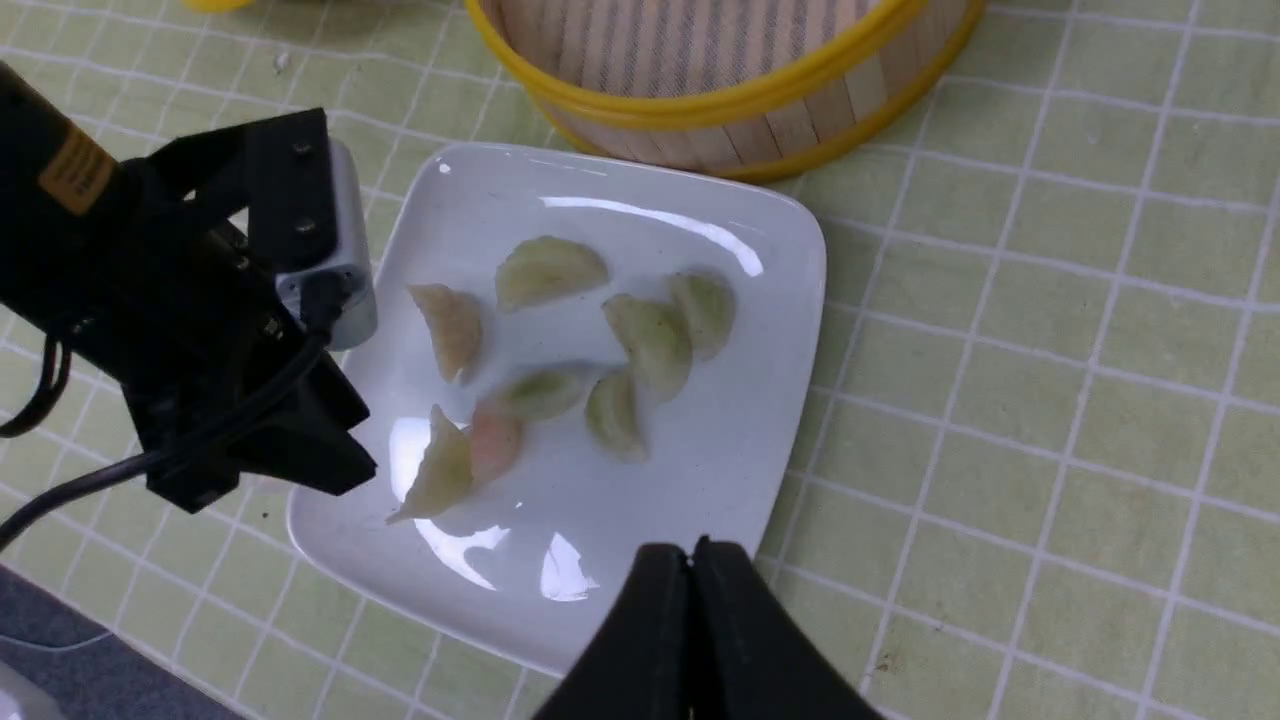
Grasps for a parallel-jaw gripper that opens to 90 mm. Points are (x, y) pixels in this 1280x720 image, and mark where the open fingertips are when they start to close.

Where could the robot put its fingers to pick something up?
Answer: [[426, 337], [479, 306]]

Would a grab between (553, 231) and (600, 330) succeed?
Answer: No

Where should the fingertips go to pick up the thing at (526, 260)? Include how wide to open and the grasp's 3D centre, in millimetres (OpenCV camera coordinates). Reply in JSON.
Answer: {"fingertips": [[533, 226], [551, 314]], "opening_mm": 50, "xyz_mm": [-59, -54, 458]}

